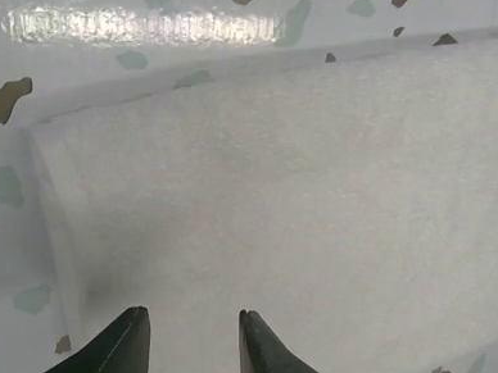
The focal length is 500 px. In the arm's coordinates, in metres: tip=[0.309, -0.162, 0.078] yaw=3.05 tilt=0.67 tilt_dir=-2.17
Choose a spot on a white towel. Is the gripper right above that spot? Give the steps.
White towel: at (407, 207)
Spot straight below the gripper: (139, 255)
Gap right in the image: about 0.129 m
Gap up in the image: about 0.014 m
Image right, in the arm's axes = (cos(yaw), sin(yaw)) = (cos(3.05), sin(3.05)) = (-0.996, 0.091)
Image up, in the arm's axes = (-sin(yaw), cos(yaw)) = (-0.091, -0.996)
Move = gap right * image right + gap up * image up = 0.129 * (-0.996, 0.091) + 0.014 * (-0.091, -0.996) = (-0.130, -0.002) m
Target = tip + move = (0.309, -0.162) + (-0.130, -0.002) = (0.179, -0.164) m
Length of the move = sqrt((-0.130)^2 + (-0.002)^2) = 0.130 m
Lined up (within 0.02 m)? 0.130 >= 0.02, so no
